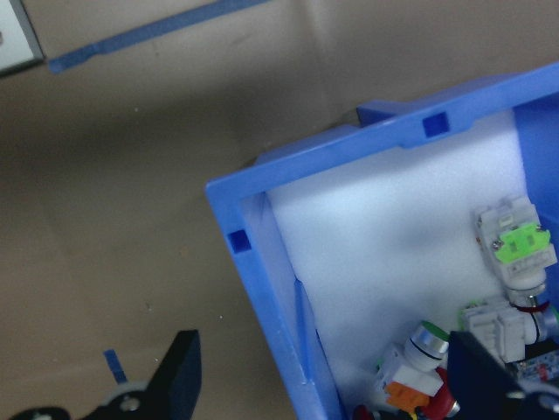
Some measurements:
The scene depth at the spot at pixel (424, 47) is 267 mm.
Seen from the camera, of the spot at pixel (148, 255) and the spot at pixel (316, 388) the further one is the spot at pixel (148, 255).
In this image, the depth of the spot at pixel (44, 77) is roughly 273 mm.
